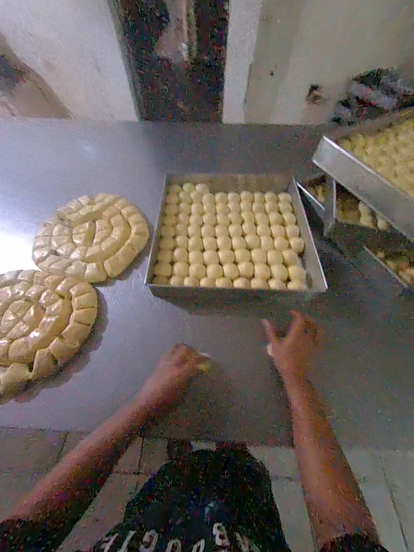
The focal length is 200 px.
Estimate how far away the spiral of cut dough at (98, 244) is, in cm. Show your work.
Opposite edges: (34, 238), (149, 238)
Actual size ≈ 33.1 cm
Size in the image = 149 - 34 = 115 px
Depth = focal length * actual size / size in the image = 200 * 33.1 / 115 = 57.6 cm
